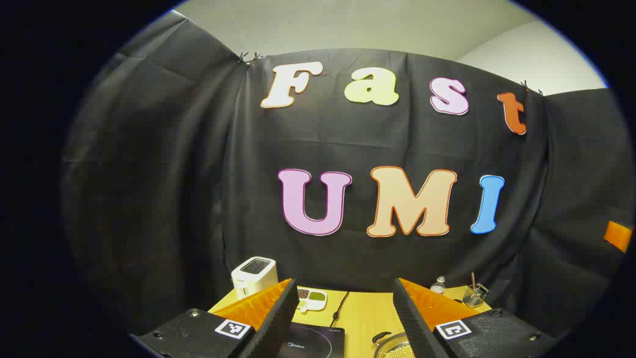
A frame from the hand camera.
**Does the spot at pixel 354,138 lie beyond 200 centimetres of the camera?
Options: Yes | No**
No

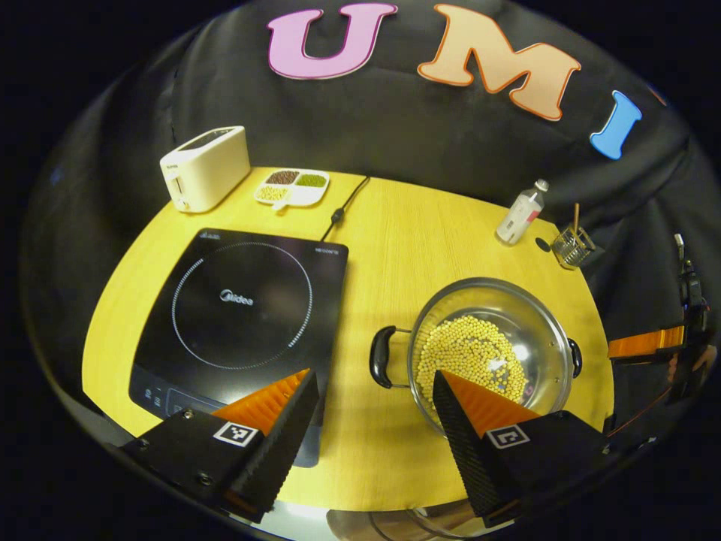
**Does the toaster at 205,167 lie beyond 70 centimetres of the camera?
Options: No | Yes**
No

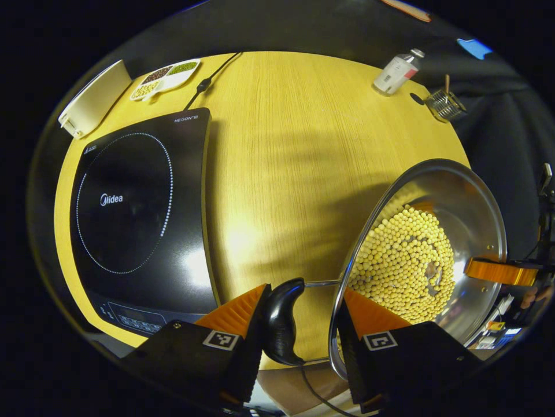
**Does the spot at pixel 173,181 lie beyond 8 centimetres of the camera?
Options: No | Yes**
Yes

